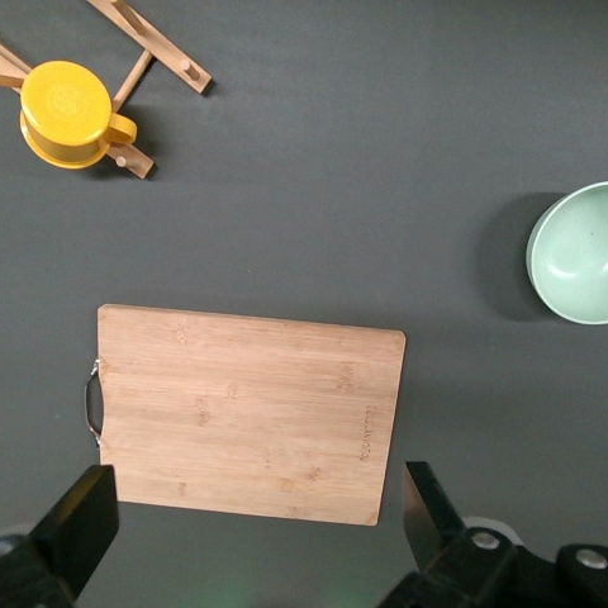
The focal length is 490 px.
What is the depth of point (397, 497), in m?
0.581
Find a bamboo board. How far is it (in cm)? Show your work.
Location: (236, 414)
Edge pixels: (104, 402), (392, 429)
Size in pixels = √((392 − 104)² + (429 − 402)²) = 289 px
True size ≈ 32.5 cm
Depth = focal length × true size ÷ size in pixels = 490 × 32.5 ÷ 289 = 55.1 cm
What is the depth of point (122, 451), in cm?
56.7
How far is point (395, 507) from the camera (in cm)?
58.4
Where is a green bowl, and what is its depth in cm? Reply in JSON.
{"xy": [602, 247], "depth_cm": 49.7}
